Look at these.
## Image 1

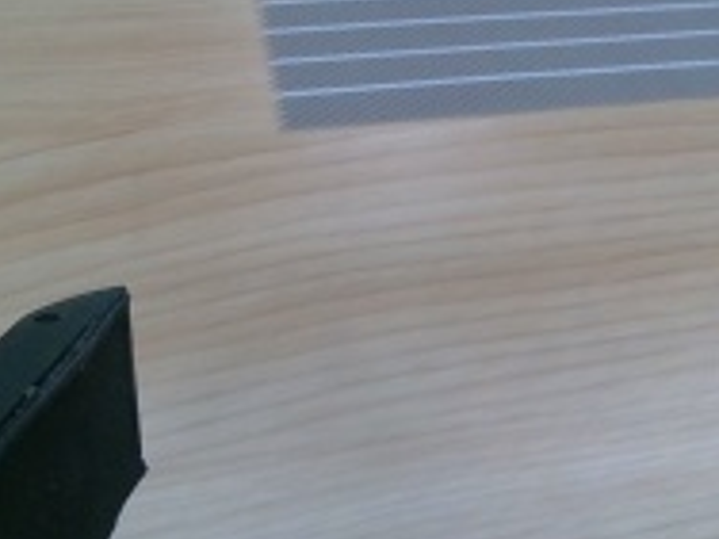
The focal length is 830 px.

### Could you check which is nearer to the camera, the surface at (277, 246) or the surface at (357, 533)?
The surface at (357, 533).

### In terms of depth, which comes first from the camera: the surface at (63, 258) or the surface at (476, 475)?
The surface at (476, 475).

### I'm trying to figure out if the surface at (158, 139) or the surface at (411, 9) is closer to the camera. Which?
The surface at (158, 139).

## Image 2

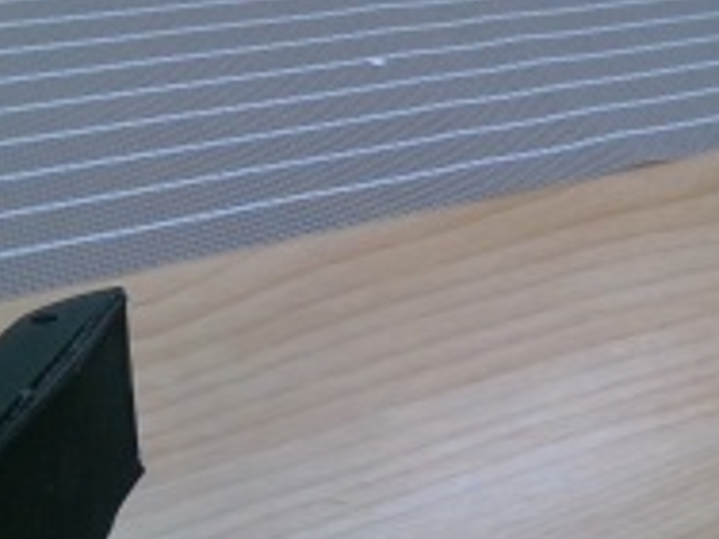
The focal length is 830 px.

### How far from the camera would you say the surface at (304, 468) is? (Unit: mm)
172 mm.

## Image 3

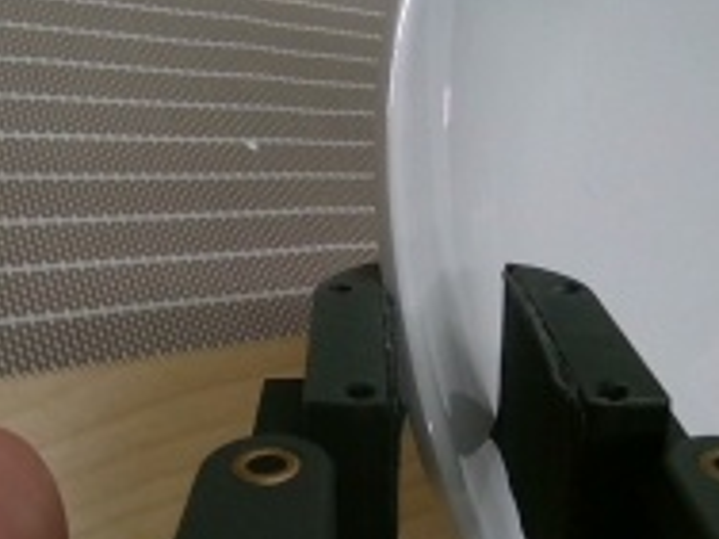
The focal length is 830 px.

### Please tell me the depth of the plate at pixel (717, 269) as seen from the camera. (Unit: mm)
190 mm.

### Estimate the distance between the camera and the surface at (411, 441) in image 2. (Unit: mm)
180 mm.

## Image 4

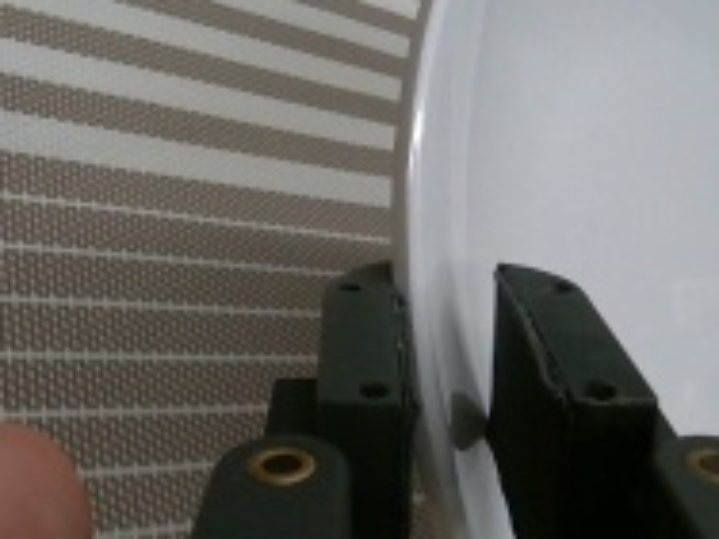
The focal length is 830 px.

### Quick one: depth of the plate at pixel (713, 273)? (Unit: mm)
192 mm.

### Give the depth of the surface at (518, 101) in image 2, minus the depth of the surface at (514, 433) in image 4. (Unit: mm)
169 mm.

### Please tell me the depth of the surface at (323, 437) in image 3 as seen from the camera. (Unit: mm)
77 mm.

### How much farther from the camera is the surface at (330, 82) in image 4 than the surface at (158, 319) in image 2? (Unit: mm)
82 mm.

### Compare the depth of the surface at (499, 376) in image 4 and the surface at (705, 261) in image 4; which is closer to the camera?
The surface at (499, 376) in image 4.

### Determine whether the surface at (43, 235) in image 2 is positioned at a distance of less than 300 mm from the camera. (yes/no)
Yes.

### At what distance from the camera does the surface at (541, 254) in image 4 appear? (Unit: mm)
164 mm.

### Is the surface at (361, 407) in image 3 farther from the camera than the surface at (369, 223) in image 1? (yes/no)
No.

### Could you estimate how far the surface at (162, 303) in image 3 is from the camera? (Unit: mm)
199 mm.

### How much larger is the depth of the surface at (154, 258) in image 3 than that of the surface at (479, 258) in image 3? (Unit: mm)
72 mm.

